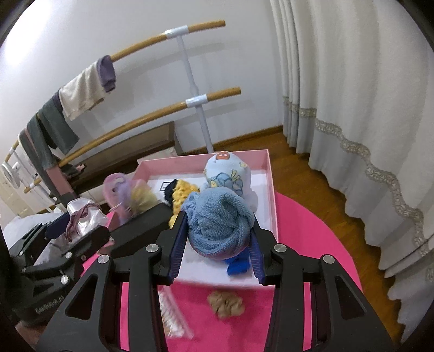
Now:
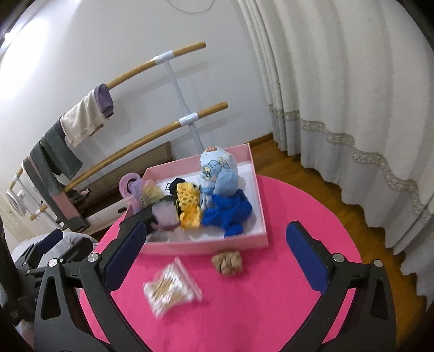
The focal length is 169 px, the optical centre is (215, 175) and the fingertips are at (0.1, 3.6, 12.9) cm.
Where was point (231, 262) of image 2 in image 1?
[231, 310]
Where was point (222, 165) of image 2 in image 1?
[233, 180]
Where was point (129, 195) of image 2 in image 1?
[114, 201]
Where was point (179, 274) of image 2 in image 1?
[169, 307]
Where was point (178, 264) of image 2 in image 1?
[168, 296]
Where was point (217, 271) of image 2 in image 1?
[212, 312]
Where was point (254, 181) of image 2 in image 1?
[270, 199]
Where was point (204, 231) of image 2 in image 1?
[202, 259]
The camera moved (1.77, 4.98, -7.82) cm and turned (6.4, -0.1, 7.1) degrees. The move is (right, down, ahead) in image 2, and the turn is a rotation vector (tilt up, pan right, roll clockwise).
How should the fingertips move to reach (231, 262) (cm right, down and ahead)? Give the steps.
Same point in image 1: (231, 310)
Lens distortion: too large to triangulate
Estimated depth ≈ 20.9 cm
Right of the camera ≈ 2.3 cm
Down from the camera ≈ 12.1 cm
From the fingertips = (right, down, depth) − fingertips = (2.3, 12.1, 20.9) − (0.1, 3.6, 12.9) = (2.2, 8.5, 8.0) cm
Between the fingers? no
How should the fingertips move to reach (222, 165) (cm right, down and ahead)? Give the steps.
Same point in image 1: (233, 180)
Lens distortion: small
With the camera's turn undone = (233, 180) rotated by (-6.4, 0.1, -7.1) degrees = (235, 197)
Shift in y = 197 − 165 = 32 px
Pixels from centre = 197 − 175 = 22 px
Depth = (focal length × move down − pixels from centre × move ahead) ÷ shift = (169 × 4.98 − 22 × (-7.82)) ÷ 32 = (841.62 − (-172.04)) ÷ 32 = 1013.66 ÷ 32 = 31.7 cm
Right of the camera = (x − centre x) × depth ÷ focal length = (222 − 215) × 31.7 ÷ 169 = 1.3 cm
Down from the camera = (y − centre y) × depth ÷ focal length = (165 − 175) × 31.7 ÷ 169 = -1.9 cm
From the fingertips = (right, down, depth) − fingertips = (1.3, -1.9, 31.7) − (0.1, 3.6, 12.9) = (1.2, -5.5, 18.8) cm
Between the fingers? no
